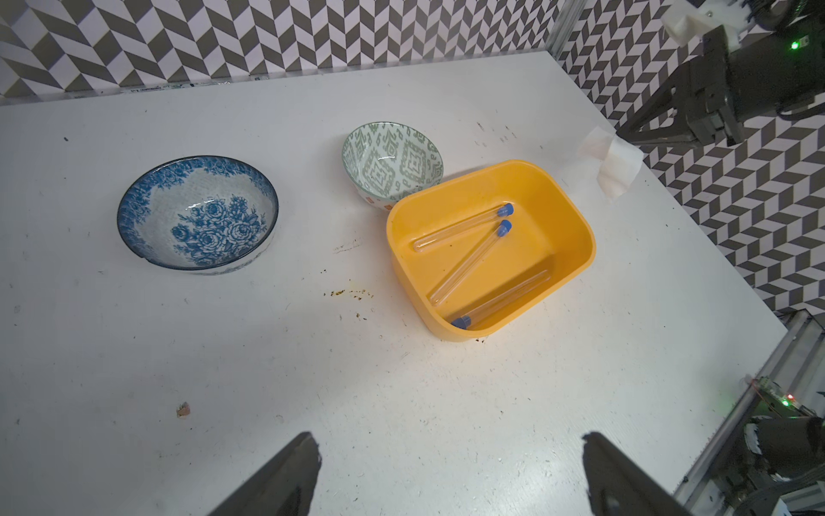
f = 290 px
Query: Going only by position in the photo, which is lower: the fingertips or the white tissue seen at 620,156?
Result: The fingertips.
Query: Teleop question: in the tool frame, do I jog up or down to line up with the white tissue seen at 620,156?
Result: Up.
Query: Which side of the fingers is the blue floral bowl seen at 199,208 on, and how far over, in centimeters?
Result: 24.3 centimeters left.
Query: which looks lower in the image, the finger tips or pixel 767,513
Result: Pixel 767,513.
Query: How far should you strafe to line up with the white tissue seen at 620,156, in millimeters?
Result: 220 millimeters right.
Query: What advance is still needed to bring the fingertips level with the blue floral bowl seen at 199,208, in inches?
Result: 9.1 inches.
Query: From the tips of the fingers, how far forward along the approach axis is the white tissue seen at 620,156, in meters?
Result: 0.301 meters.
